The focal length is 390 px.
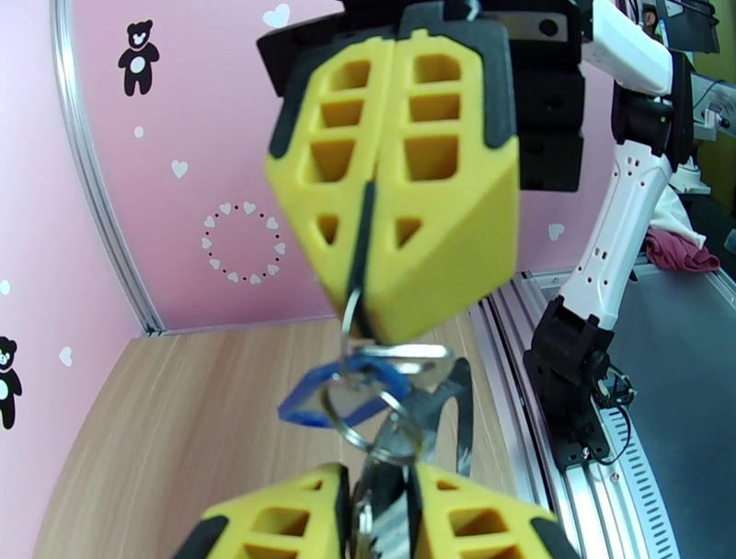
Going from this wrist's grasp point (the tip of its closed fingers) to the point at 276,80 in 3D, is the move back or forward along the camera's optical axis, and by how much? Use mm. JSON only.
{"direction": "forward", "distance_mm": 20}

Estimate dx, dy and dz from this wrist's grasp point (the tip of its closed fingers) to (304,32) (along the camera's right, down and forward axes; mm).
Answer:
(-25, -128, 7)

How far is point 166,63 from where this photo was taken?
1.650 ft

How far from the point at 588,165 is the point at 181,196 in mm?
749

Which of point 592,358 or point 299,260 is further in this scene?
point 299,260

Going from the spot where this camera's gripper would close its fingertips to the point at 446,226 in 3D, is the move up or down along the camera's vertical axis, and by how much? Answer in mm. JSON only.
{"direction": "up", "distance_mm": 58}

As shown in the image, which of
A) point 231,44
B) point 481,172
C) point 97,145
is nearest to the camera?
point 481,172

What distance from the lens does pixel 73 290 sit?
1.820 ft

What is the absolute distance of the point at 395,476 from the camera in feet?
0.294

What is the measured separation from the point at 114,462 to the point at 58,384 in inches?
7.44

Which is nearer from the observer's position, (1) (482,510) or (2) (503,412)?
(1) (482,510)

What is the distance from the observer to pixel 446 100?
0.224ft

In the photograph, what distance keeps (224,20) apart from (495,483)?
2.492 feet

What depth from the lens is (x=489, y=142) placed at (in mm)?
62

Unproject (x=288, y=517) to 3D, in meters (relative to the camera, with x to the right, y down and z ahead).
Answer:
(-0.019, 0.049, 0.071)

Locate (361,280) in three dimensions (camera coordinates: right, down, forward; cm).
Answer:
(-0.2, -0.1, 6.2)

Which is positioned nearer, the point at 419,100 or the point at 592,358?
the point at 419,100

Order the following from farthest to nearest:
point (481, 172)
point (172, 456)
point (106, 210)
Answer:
point (106, 210) > point (172, 456) > point (481, 172)

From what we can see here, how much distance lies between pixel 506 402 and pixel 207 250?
1.944 feet

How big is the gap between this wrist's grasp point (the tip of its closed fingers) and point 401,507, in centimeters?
1.1

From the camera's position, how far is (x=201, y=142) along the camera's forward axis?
1.924ft

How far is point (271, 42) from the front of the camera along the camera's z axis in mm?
100

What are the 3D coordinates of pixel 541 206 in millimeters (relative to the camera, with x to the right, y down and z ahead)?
(296, -149, 639)

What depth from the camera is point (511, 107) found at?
0.206ft

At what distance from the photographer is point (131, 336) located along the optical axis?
0.722 m

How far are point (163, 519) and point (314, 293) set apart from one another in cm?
50.0

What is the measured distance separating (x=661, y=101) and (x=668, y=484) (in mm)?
422
